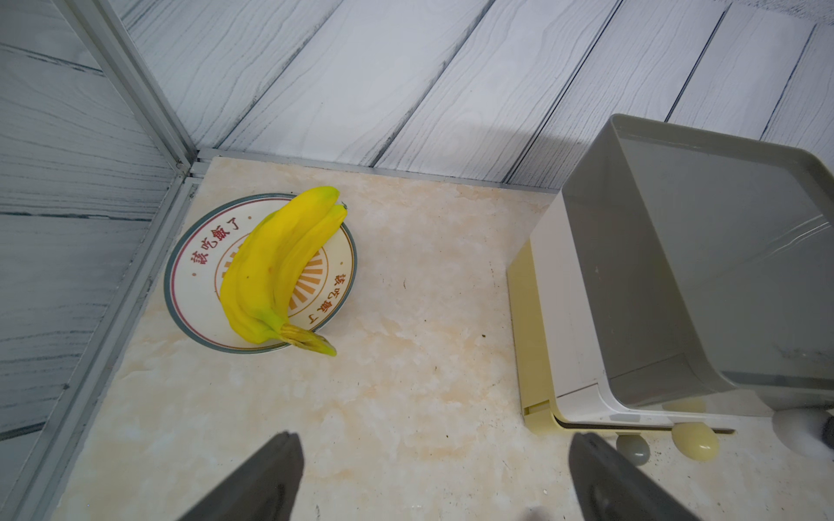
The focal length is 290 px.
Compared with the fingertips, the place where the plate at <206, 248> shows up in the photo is higher.
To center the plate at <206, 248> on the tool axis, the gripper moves 0.26 metres left and 0.04 metres down.
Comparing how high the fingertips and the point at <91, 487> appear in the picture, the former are higher.
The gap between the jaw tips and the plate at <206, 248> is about 0.36 metres.
